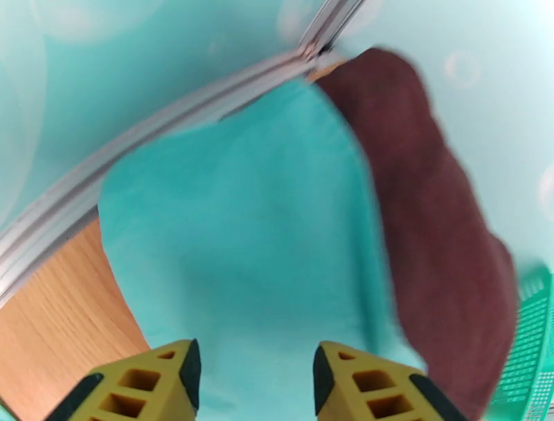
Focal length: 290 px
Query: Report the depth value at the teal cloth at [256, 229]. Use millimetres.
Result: 164
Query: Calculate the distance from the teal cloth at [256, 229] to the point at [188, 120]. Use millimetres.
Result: 159
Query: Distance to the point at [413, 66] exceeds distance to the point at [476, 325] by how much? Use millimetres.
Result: 43
